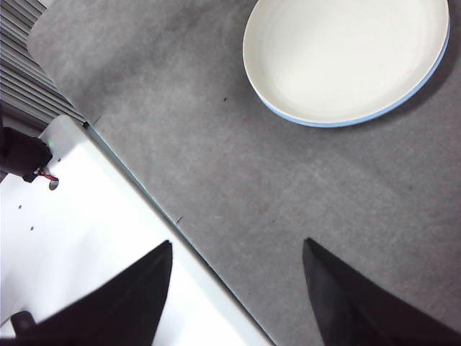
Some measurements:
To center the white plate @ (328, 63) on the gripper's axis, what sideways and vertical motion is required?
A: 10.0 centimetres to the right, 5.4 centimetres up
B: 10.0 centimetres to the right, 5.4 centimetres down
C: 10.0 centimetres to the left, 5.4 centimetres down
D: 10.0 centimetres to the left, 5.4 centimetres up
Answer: A: 10.0 centimetres to the right, 5.4 centimetres up
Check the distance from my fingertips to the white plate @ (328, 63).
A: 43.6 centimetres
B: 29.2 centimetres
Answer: B: 29.2 centimetres
